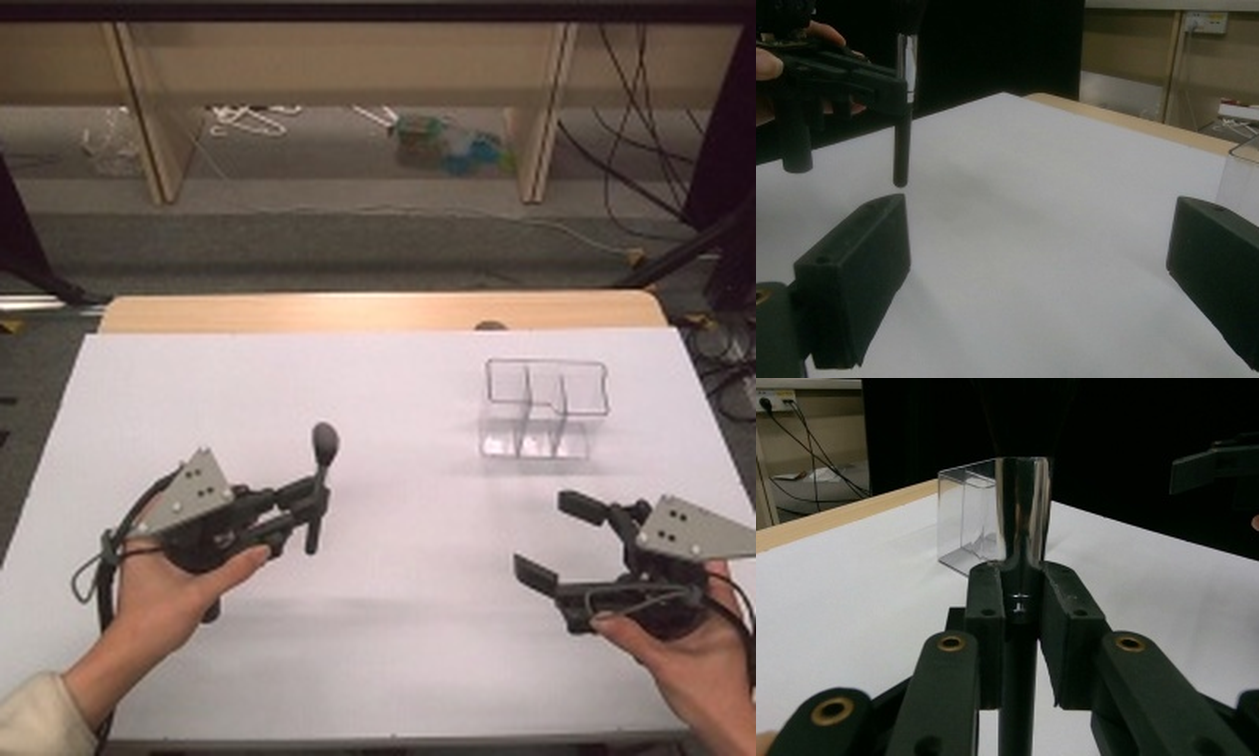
Depth check: which is nearer the camera, the brush at pixel 1024,515 or pixel 851,685? Reply in plain English.
Looks like the brush at pixel 1024,515.
23 cm — is pixel 809,585 closer than that to the camera?
no
Give me the range from the camera to pixel 954,603. [centimetres] Reply in plain English.
The depth is 32.3 cm.
farther from camera: pixel 1254,542 or pixel 783,603? Reply in plain English.
That's pixel 1254,542.
Quick one: depth of pixel 1127,570 in centimetres? Reply in plain English.
Estimated at 41.9 cm.
